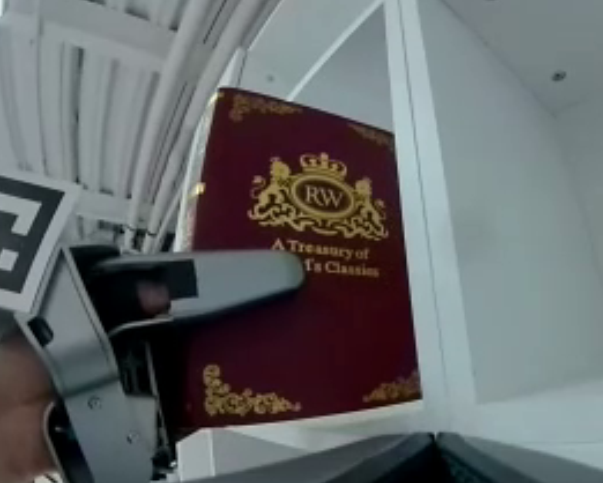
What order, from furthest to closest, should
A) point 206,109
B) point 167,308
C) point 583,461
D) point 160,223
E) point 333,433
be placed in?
1. point 160,223
2. point 206,109
3. point 333,433
4. point 167,308
5. point 583,461

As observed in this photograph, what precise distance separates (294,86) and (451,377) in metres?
0.707

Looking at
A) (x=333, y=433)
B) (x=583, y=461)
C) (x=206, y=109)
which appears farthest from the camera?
(x=206, y=109)

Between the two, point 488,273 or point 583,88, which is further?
point 583,88

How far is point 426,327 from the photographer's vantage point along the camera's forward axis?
145 millimetres

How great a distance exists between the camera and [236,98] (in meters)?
0.259

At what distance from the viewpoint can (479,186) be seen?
168mm

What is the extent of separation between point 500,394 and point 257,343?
0.417 feet

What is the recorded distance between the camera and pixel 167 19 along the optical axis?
169.5 centimetres

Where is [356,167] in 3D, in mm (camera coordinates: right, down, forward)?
(40, -56, 263)

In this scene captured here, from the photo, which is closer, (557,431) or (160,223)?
(557,431)

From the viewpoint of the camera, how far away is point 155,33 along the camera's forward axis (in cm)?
171.0

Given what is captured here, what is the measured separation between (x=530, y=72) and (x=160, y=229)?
10.093 ft

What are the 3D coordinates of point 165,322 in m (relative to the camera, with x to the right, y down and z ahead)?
(-0.066, 0.037, 0.172)

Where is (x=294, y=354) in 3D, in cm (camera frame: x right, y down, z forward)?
(-0.6, 6.2, 19.5)

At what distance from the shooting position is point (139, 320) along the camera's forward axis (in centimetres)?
17.1

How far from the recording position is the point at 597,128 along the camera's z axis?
271 millimetres

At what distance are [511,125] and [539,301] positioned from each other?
0.469ft

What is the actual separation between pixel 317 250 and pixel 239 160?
7.9 cm

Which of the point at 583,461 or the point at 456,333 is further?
the point at 456,333

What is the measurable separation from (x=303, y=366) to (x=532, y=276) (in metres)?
0.142

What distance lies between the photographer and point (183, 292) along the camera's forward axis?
0.572ft

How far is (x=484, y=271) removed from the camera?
14.4 centimetres
